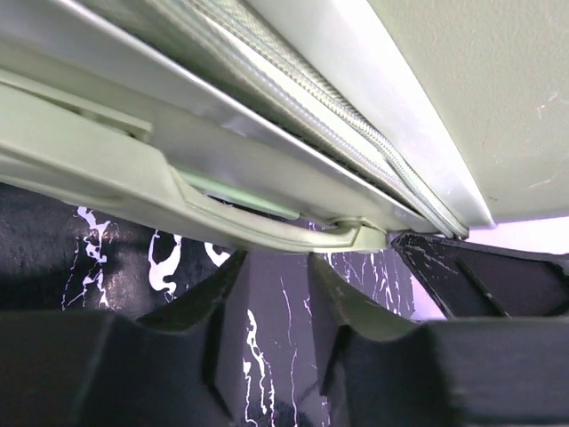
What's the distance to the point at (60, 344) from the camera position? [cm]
3.2

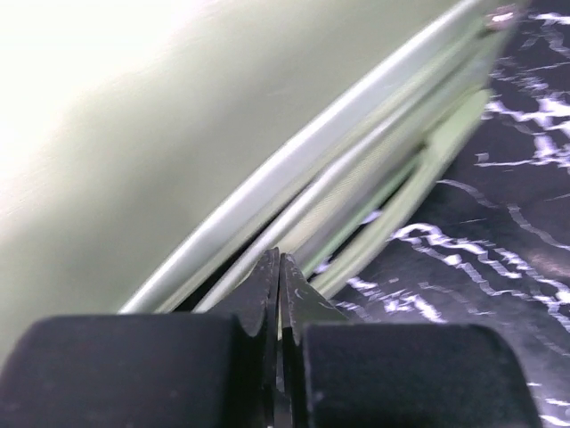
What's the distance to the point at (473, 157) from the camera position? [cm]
26.7

